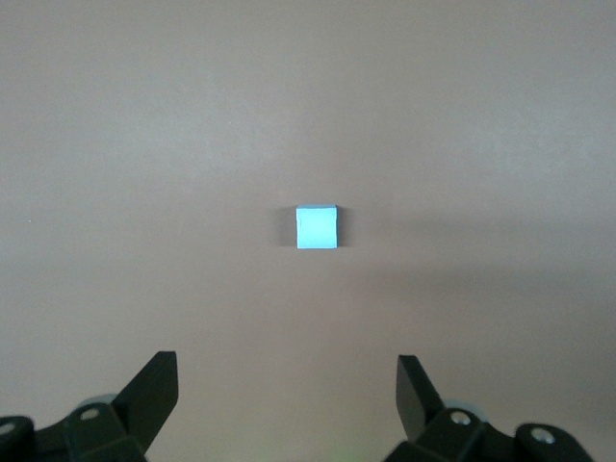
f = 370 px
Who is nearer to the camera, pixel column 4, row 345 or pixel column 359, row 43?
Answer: Pixel column 359, row 43
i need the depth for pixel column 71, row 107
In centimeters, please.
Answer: 59.7 cm
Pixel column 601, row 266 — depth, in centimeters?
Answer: 60.4 cm
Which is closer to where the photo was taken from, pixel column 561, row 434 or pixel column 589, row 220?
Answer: Pixel column 561, row 434
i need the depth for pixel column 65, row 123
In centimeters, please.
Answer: 60.1 cm
